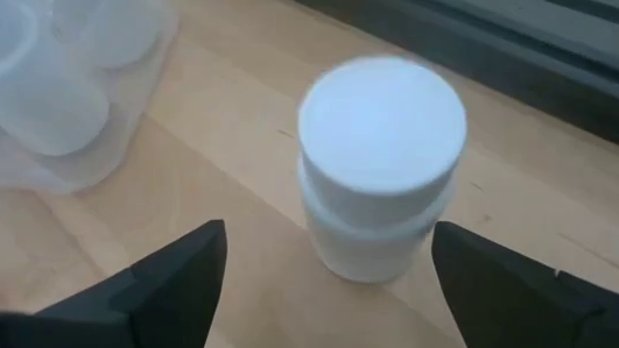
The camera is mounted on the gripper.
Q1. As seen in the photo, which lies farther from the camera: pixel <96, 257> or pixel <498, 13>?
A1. pixel <498, 13>

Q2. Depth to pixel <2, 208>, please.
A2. 16.3 cm

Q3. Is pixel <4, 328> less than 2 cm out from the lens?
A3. no

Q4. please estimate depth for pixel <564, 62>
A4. 15.6 cm

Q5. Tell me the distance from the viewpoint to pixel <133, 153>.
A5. 17.1 cm

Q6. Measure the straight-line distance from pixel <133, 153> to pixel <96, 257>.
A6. 4.9 cm

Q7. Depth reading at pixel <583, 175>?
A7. 14.8 cm

